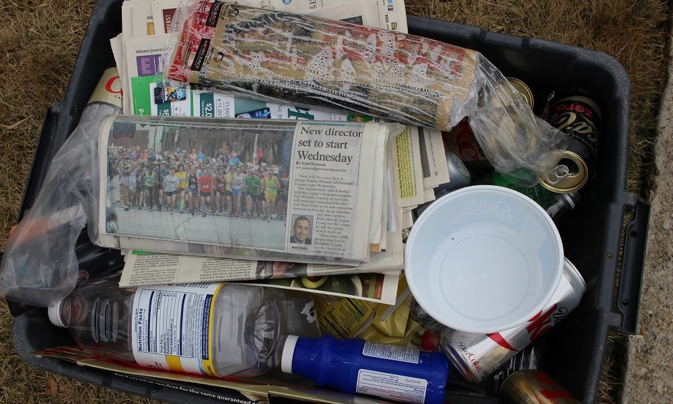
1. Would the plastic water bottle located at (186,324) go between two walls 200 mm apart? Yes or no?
Yes.
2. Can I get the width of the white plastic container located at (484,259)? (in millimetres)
Approx. 131 mm.
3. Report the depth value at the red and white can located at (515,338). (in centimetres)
Approx. 64 cm.
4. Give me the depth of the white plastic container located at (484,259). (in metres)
Approx. 0.65 m.
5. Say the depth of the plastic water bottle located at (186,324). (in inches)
Approx. 25 in.
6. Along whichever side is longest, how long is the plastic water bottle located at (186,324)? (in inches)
Approx. 9 in.
